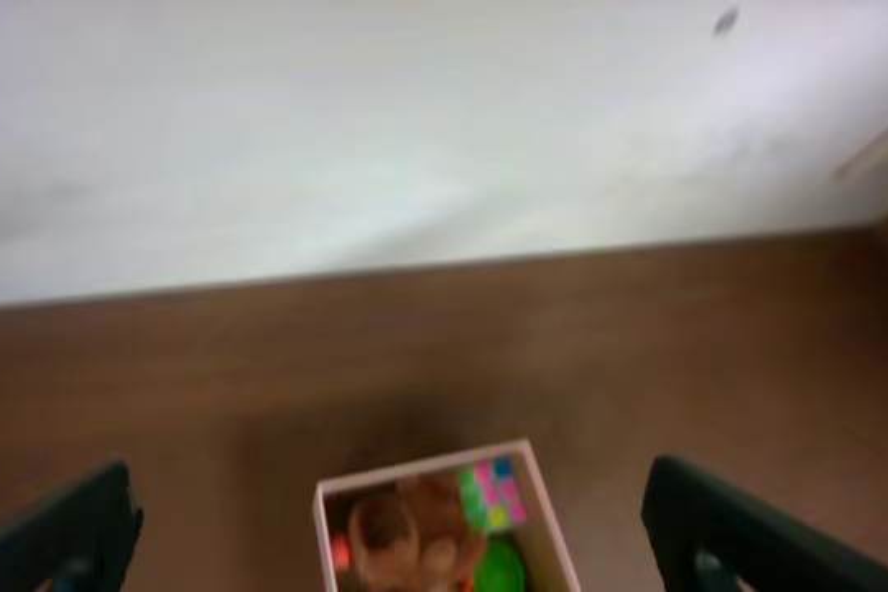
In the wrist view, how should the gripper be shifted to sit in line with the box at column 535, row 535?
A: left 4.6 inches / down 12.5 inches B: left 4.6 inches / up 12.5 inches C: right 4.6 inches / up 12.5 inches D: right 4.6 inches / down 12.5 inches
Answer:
D
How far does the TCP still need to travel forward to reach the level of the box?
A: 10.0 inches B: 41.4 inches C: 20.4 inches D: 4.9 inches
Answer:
A
